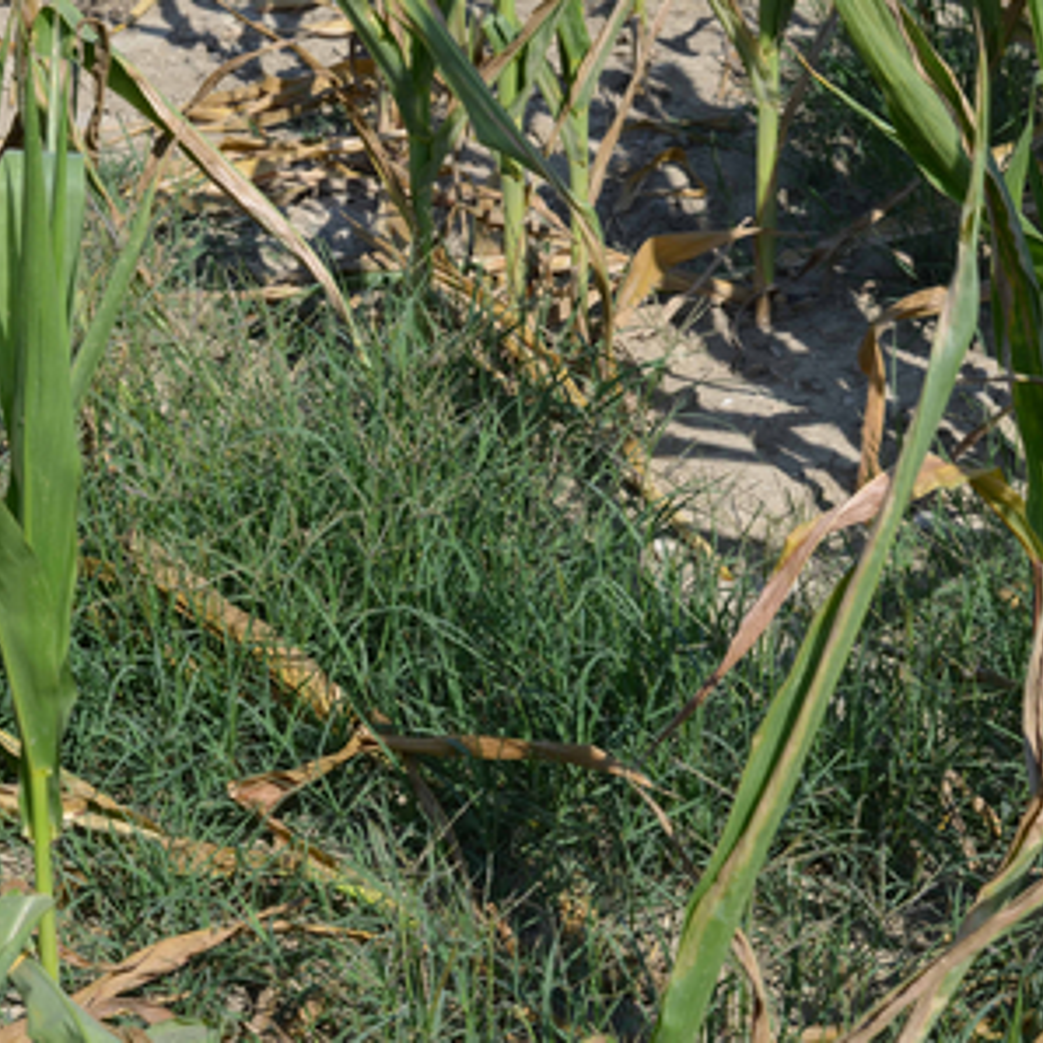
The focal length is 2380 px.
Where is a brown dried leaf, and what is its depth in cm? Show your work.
Location: (239, 628)
Opposite edges: (124, 537), (351, 715)
Size in the image = √((351 − 124)² + (715 − 537)²) = 288 px
Actual size ≈ 25.2 cm
Distance = focal length × actual size / size in the image = 2380 × 25.2 / 288 = 208.2 cm
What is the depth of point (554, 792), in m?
1.928
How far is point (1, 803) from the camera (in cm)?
200.4
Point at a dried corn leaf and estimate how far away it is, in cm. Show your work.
Location: (803, 558)
Opposite edges: (656, 740), (932, 456)
Size in the image = √((932 − 656)² + (740 − 456)²) = 396 px
Actual size ≈ 23.9 cm
Distance = focal length × actual size / size in the image = 2380 × 23.9 / 396 = 143.6 cm
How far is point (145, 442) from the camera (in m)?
2.313
